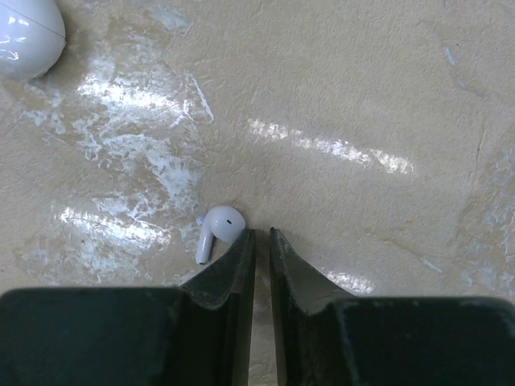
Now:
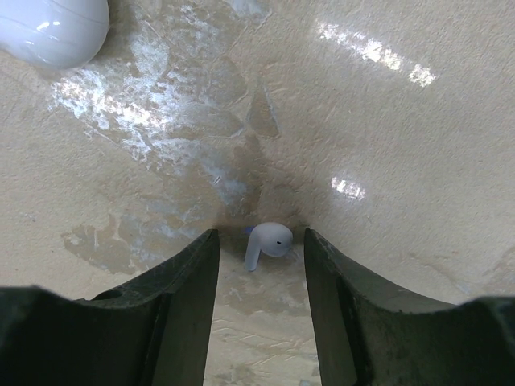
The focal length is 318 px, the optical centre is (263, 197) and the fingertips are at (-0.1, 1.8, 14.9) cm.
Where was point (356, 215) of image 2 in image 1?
[300, 191]
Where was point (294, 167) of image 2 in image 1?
[231, 149]
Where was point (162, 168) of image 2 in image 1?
[112, 165]
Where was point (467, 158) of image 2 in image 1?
[385, 121]
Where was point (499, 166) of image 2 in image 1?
[417, 125]
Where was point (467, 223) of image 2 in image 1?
[409, 187]
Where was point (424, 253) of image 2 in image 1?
[379, 227]
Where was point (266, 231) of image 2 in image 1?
[215, 215]
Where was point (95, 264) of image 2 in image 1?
[45, 280]
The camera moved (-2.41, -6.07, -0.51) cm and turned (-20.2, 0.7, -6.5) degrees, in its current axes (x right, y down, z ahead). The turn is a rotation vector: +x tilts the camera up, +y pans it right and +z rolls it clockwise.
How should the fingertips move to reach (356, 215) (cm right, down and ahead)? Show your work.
Match in image 1: (300, 191)
Lens distortion: small
Without the rotation = (300, 191) rotated by (20.2, -0.7, 6.5) degrees = (306, 78)
Parallax in y = 78 - 215 = -137 px
Pixels from centre = 78 - 197 = -119 px
Depth = (focal length * move down - pixels from centre * move ahead) / parallax = (318 * (-6.07) - (-119) * (-0.51)) / (-137) = (-1930.26 - 60.69) / (-137) = -1990.95 / (-137) = 14.5 cm
Right of the camera = (x - centre x) * depth / focal length = (356 - 263) * 14.5 / 318 = 4.2 cm
Down from the camera = (y - centre y) * depth / focal length = (215 - 197) * 14.5 / 318 = 0.8 cm
Offset = (right, down, depth) - fingertips = (4.2, 0.8, 14.5) - (-0.1, 1.8, 14.9) = (4.3, -1.0, -0.4) cm
Between the fingers? maybe
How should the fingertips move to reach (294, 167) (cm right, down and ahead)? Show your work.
Match in image 1: (231, 149)
Lens distortion: small
Without the rotation = (231, 149) rotated by (20.2, -0.7, 6.5) degrees = (236, 18)
Parallax in y = 18 - 167 = -149 px
Pixels from centre = 18 - 197 = -179 px
Depth = (focal length * move down - pixels from centre * move ahead) / parallax = (318 * (-6.07) - (-179) * (-0.51)) / (-149) = (-1930.26 - 91.29) / (-149) = -2021.55 / (-149) = 13.6 cm
Right of the camera = (x - centre x) * depth / focal length = (294 - 263) * 13.6 / 318 = 1.3 cm
Down from the camera = (y - centre y) * depth / focal length = (167 - 197) * 13.6 / 318 = -1.3 cm
Offset = (right, down, depth) - fingertips = (1.3, -1.3, 13.6) - (-0.1, 1.8, 14.9) = (1.4, -3.1, -1.3) cm
Between the fingers? no
